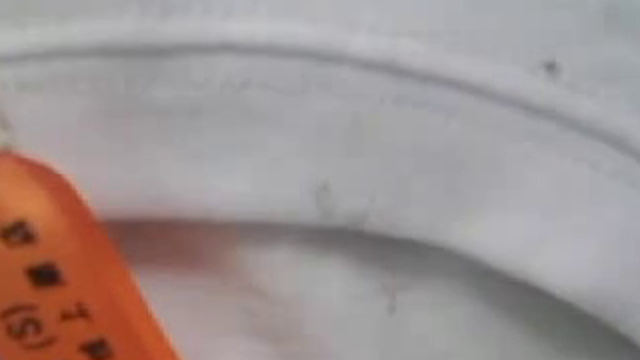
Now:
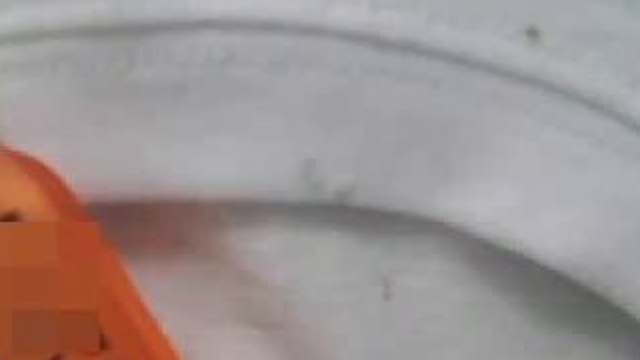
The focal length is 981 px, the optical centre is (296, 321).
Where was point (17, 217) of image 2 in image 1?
[26, 224]
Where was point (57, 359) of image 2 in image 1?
out of view
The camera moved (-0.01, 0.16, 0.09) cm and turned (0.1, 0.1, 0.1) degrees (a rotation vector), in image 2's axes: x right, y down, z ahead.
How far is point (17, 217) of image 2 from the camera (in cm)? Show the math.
Match in image 1: (26, 224)
Lens distortion: small
Without the rotation = (26, 224) rotated by (-0.1, -0.1, -0.1) degrees = (24, 226)
Disparity in y = 226 − 217 = 9 px, too small to triangulate
Depth by eye ≈ 9.9 cm
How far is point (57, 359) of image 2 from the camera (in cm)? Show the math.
Match in image 1: out of view, so can't triangulate
Depth by eye ≈ 10.5 cm
